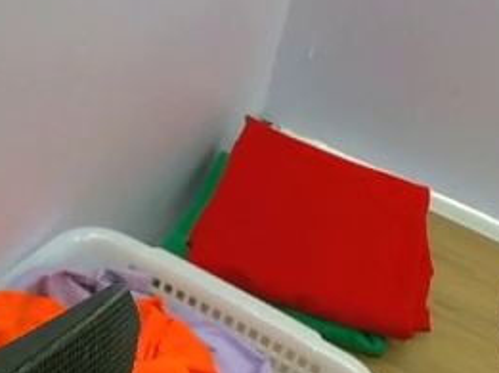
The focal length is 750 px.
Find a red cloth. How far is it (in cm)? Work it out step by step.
Pixel: (318, 232)
Endpoints: (217, 191), (432, 278)
Size in the image = √((432 − 217)² + (278 − 191)²) = 232 px
Physical size ≈ 22.1 cm
Depth = focal length × physical size ÷ size in the image = 750 × 22.1 ÷ 232 = 71.4 cm
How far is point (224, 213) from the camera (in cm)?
70.0
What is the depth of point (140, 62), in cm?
54.7
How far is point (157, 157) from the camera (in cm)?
65.7
